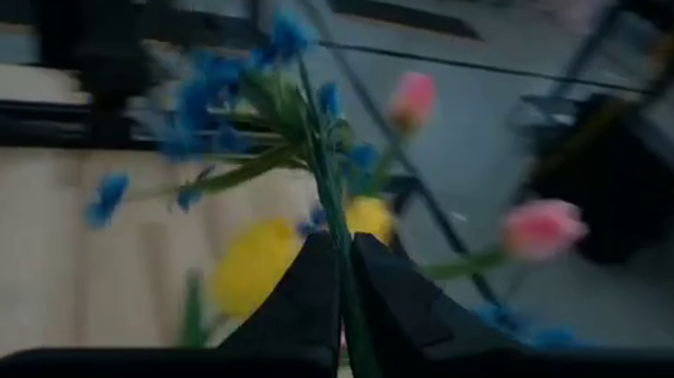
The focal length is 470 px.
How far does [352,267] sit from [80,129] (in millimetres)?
611

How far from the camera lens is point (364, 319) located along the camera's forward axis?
0.085 meters

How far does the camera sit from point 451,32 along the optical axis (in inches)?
144.69

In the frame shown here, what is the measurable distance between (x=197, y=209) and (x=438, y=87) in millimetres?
2598

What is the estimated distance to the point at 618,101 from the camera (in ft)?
7.103

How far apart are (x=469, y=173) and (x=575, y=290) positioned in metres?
0.708

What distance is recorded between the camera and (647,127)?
6.867 feet

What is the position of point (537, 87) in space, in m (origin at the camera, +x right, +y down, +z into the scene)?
(1.442, -0.739, 3.472)

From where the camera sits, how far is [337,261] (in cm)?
8.8

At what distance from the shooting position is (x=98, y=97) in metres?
0.572

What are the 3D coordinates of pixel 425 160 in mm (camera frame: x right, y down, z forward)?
(430, -142, 2362)

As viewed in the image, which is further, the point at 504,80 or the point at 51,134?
the point at 504,80

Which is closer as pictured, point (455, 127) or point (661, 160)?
point (661, 160)

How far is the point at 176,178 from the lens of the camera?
24.01 inches

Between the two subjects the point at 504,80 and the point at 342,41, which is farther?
the point at 504,80

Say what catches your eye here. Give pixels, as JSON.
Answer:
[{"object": "blue sprig", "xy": [246, 98]}]

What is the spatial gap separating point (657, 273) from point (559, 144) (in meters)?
0.743

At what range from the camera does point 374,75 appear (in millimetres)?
2796
